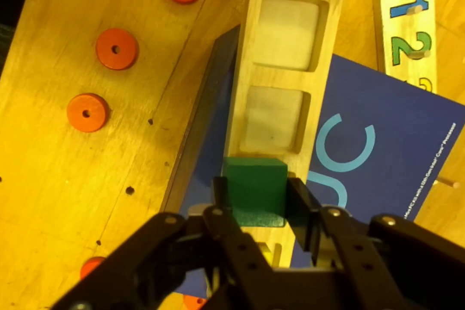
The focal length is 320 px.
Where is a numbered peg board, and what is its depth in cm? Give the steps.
Pixel: (410, 39)
Opposite edges: (382, 47), (435, 45)
Size in pixels = sqrt((435 - 382)^2 + (47 - 45)^2) = 53 px
Real size ≈ 5.5 cm
Depth = focal length * real size / size in pixels = 320 * 5.5 / 53 = 33.2 cm
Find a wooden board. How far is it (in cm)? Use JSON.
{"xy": [283, 77], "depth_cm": 18.5}
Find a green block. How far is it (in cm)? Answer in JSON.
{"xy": [256, 191], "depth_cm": 16.4}
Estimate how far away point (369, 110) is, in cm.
21.1
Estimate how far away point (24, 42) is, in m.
0.290
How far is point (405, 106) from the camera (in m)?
0.212
